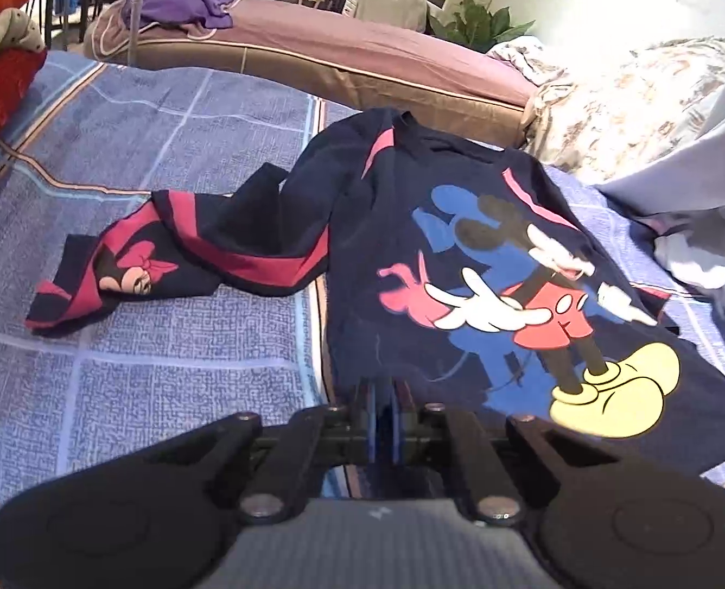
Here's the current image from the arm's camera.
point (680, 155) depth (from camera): 43.3 centimeters
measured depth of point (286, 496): 6.2 centimeters
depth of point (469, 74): 98.5 centimeters
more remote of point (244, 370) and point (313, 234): point (313, 234)
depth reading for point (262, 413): 22.2 centimeters
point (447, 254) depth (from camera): 37.0 centimeters
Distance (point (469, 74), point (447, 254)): 87.5 centimeters
